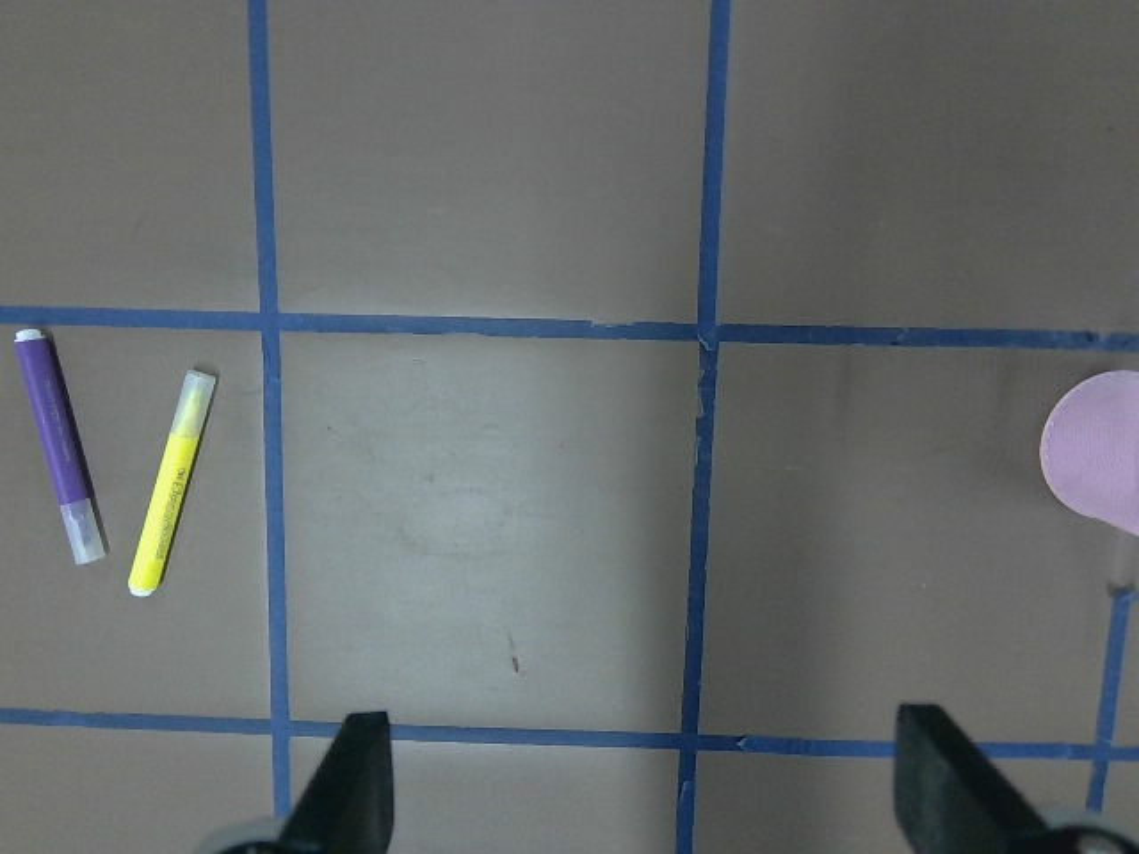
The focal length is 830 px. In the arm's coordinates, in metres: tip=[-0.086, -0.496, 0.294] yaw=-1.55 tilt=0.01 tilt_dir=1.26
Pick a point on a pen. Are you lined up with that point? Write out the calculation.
Pen: pixel (175, 467)
Going straight down, the gripper lands at: (608, 473)
Offset right in the image ≈ -0.241 m
Offset up in the image ≈ 0.009 m
Image right, in the arm's axes = (cos(yaw), sin(yaw)) = (cos(-1.55), sin(-1.55)) = (0.021, -1.000)
Image up, in the arm's axes = (-sin(yaw), cos(yaw)) = (1.000, 0.021)
Move = offset right × image right + offset up × image up = -0.241 × (0.021, -1.000) + 0.009 × (1.000, 0.021) = (0.004, 0.241) m
Target = tip + move = (-0.086, -0.496) + (0.004, 0.241) = (-0.082, -0.255) m
Length of the move = √(0.004² + 0.241²) = 0.241 m
Lined up (within 0.02 m)? 0.241 ≥ 0.02, so no
